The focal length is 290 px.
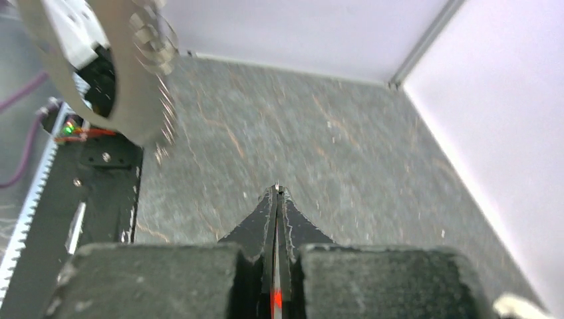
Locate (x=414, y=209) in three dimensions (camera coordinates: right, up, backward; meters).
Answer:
(0.271, -0.100, -0.579)

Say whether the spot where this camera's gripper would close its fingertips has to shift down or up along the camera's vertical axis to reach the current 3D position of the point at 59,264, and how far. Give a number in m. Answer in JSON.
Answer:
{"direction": "down", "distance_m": 0.105}

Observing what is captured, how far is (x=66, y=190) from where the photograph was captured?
0.389m

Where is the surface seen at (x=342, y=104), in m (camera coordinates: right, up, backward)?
(0.156, 0.144, -0.731)

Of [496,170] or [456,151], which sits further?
[456,151]

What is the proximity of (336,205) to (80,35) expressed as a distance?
1.488 ft

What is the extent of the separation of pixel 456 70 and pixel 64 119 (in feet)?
2.877

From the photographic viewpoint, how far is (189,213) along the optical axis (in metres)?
0.428

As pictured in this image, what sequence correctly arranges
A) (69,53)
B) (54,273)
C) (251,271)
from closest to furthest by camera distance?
(251,271) → (54,273) → (69,53)

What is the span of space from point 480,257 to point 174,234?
22.26 inches

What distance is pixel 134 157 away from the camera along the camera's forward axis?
1.491 ft

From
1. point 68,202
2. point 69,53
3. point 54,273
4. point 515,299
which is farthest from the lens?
point 515,299

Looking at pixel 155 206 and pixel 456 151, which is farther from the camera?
pixel 456 151

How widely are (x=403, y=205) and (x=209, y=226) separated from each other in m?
0.384

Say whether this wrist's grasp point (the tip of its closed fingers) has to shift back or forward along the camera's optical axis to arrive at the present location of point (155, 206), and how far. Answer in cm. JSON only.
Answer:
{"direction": "forward", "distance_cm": 27.0}

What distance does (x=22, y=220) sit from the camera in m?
0.353

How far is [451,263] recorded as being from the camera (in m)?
0.033

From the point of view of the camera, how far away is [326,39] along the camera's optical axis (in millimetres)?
782

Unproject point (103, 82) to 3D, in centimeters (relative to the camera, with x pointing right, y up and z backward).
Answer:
(-23.2, 10.3, -37.4)

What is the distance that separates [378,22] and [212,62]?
45.6cm

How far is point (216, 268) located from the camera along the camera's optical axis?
0.033 metres

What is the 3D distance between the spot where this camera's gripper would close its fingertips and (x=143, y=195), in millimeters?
342

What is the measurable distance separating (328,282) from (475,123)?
32.41 inches

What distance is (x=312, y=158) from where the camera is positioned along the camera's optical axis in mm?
578

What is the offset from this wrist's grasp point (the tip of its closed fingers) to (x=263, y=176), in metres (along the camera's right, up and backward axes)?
(-0.030, -0.012, -0.364)

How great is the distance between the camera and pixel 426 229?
21.87 inches

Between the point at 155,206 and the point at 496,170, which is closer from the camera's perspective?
the point at 155,206
